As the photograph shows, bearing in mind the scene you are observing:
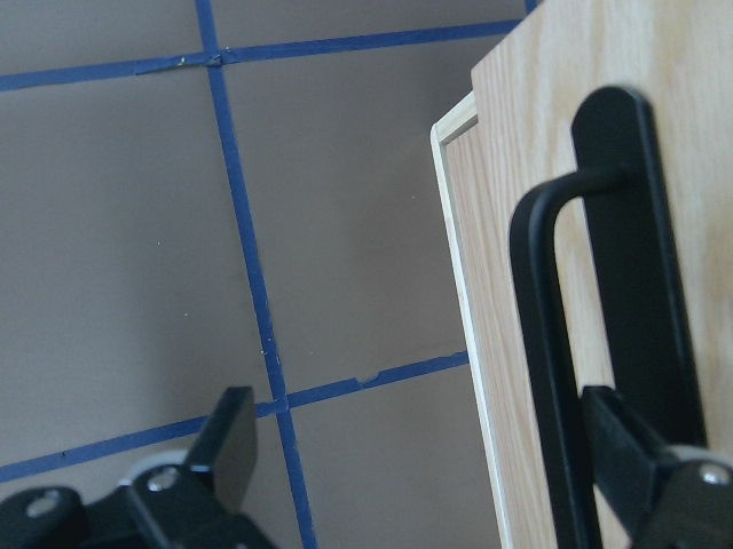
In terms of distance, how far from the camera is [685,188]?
16.5cm

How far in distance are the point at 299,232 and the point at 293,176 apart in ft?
0.122

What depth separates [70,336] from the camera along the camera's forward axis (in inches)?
12.90

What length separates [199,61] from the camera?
34.1 cm

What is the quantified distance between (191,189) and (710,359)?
29.3 cm

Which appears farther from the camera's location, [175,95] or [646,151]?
[175,95]

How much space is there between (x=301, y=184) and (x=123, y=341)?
0.150 metres

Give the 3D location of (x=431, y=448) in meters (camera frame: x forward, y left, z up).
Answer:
(0.375, -0.039, -0.123)

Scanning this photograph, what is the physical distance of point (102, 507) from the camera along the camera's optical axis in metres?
0.101

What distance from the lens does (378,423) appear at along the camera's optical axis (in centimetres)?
36.7

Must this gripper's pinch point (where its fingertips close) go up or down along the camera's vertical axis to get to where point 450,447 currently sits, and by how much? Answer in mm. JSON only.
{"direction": "down", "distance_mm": 85}

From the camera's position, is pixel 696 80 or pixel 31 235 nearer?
pixel 696 80

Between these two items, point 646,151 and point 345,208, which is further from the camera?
point 345,208

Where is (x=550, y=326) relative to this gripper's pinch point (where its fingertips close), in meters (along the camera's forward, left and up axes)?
(-0.020, -0.034, 0.025)

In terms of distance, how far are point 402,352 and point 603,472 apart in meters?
0.244

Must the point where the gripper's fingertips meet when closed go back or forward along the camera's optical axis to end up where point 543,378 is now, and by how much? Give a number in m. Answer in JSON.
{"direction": "back", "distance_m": 0.018}

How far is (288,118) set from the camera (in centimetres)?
35.2

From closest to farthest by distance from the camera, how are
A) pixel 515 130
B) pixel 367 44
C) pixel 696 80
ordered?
1. pixel 696 80
2. pixel 515 130
3. pixel 367 44

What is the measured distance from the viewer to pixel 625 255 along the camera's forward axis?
185 mm

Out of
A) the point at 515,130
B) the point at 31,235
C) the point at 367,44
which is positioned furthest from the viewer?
the point at 367,44

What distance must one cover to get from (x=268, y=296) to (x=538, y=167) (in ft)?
0.623

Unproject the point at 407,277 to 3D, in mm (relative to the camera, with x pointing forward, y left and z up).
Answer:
(369, -21, -3)

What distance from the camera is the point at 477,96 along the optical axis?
29.2cm

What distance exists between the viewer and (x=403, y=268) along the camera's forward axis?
36.9cm

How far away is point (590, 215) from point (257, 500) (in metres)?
0.278

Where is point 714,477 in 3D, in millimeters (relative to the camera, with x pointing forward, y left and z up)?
(98, -62, -38)

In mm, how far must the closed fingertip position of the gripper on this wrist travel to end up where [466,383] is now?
230
